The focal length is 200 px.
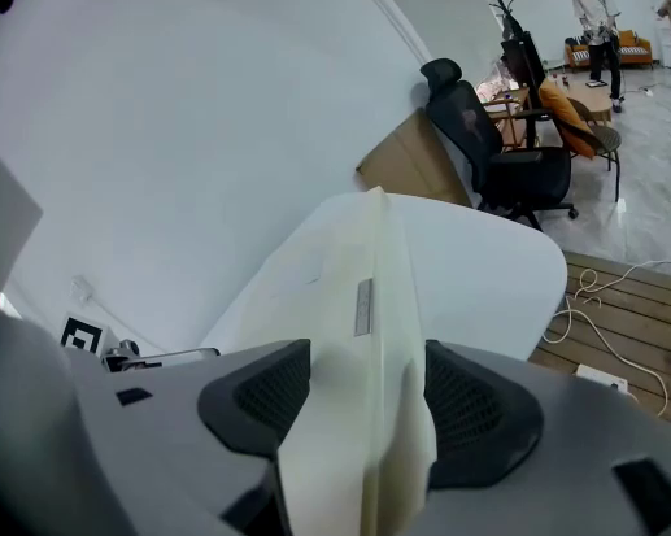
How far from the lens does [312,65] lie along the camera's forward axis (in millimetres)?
532

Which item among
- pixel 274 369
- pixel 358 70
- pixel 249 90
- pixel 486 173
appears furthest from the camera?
pixel 486 173

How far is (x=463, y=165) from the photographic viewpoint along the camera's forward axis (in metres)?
0.979

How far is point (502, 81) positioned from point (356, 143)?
7.341 feet

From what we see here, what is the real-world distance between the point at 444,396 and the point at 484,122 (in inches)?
53.42

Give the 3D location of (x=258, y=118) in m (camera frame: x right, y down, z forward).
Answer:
(-0.277, -0.492, 0.543)

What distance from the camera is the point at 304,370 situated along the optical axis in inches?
3.84

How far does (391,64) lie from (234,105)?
2.546 feet

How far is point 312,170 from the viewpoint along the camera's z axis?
0.674 m

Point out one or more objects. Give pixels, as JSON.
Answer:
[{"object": "folder", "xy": [369, 303]}]

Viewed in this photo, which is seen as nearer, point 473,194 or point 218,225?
point 218,225

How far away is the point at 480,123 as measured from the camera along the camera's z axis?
0.732 metres

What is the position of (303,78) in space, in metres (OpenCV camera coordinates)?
(-0.149, -0.696, 0.541)

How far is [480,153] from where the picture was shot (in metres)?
0.756

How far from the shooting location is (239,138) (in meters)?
0.541

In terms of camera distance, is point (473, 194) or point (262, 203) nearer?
point (262, 203)

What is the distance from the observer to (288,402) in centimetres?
8.5

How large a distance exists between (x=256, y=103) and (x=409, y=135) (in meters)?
0.693
